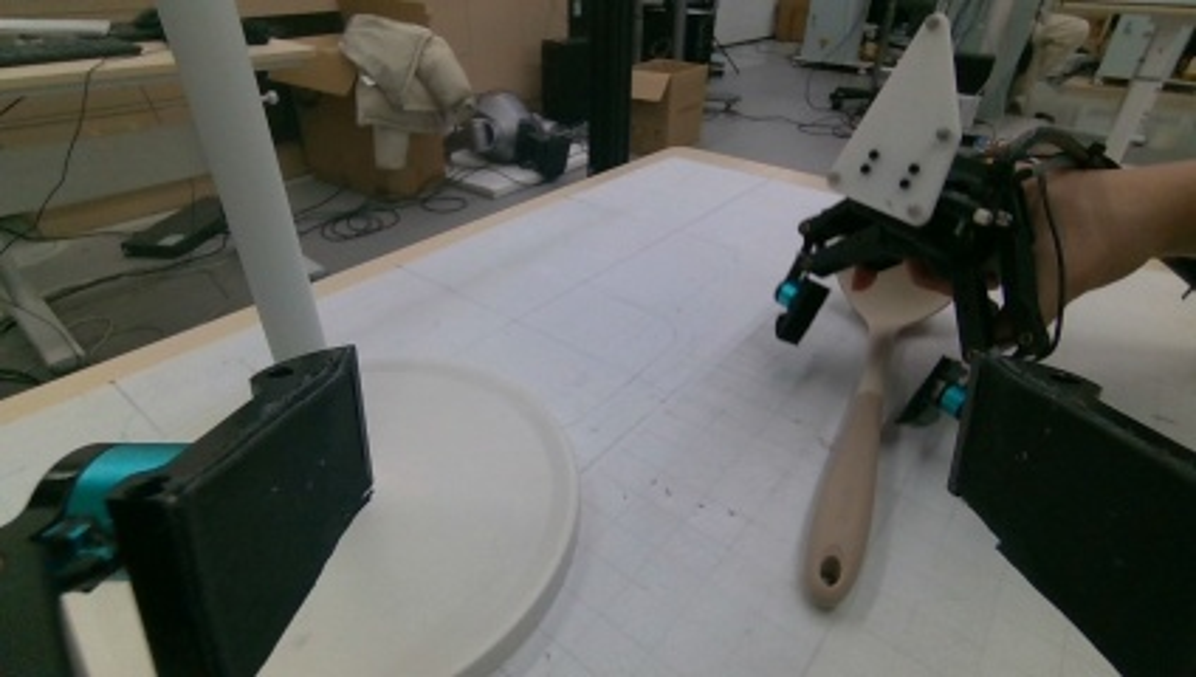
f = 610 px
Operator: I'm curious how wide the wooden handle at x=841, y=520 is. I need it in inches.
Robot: 0.9 in.
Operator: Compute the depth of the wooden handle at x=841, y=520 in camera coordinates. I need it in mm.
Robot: 256 mm.
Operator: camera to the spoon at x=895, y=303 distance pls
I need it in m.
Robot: 0.409 m.
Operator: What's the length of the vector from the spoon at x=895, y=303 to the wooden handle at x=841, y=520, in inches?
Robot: 8.2 in.
